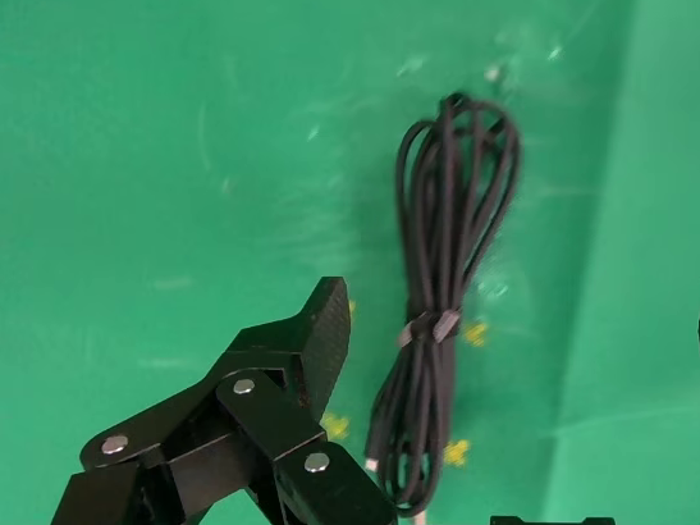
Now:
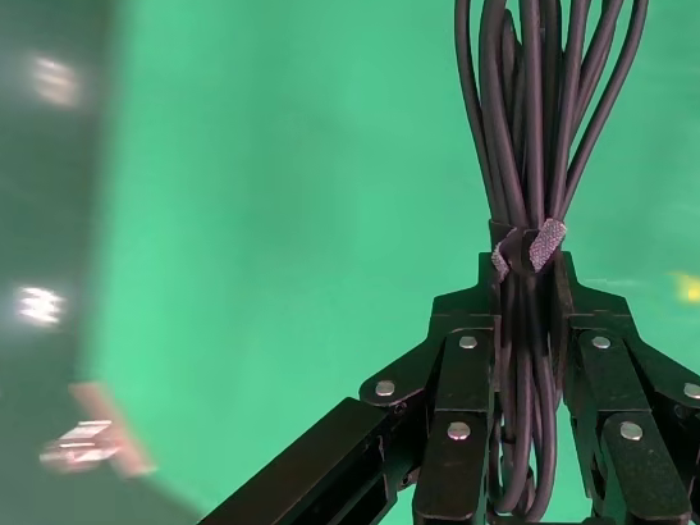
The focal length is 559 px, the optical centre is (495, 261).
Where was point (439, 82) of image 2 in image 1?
[73, 271]
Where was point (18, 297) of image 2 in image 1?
out of view
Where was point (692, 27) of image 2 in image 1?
[275, 204]
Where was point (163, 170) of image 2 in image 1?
out of view
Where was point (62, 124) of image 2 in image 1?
out of view
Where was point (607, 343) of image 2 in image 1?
on the gripper
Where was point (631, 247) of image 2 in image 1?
hidden
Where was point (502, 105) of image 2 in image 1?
moved
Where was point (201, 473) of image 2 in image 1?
out of view
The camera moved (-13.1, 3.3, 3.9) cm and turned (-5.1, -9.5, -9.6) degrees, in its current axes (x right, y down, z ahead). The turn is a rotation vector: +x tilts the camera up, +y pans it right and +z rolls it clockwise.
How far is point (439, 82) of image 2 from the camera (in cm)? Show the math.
In image 1: (73, 271)
Lens distortion: small
Corrected for the turn = (73, 271) rotated by (5.1, 9.5, 9.6) degrees = (208, 166)
Shift in x = 208 - 439 = -231 px
Pixels from centre = 208 - 495 = -287 px
Depth = (focal length * move right - pixels from centre * move ahead) / shift = (559 * (-13.1) - (-287) * 3.9) / (-231) = (-7322.9 - (-1119.3)) / (-231) = -6203.6 / (-231) = 26.9 cm
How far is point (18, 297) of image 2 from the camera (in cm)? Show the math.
In image 1: out of view, so can't triangulate
Depth by eye ≈ 39.0 cm
